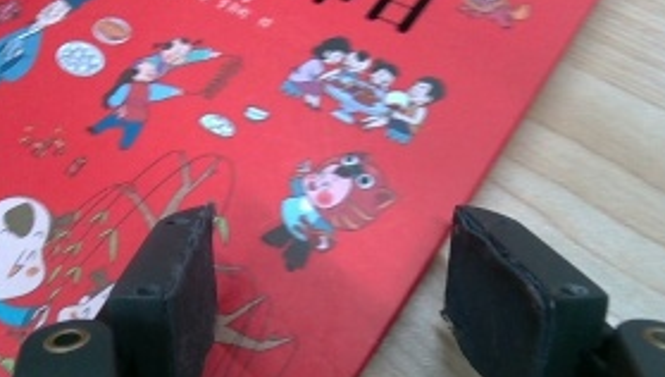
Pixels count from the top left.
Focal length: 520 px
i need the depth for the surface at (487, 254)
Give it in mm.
80
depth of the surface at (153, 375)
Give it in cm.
6.5
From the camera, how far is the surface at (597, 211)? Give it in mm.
121
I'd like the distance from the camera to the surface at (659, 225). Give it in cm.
11.8
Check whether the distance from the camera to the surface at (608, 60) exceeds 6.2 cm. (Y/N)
Y
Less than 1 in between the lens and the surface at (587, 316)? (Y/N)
N
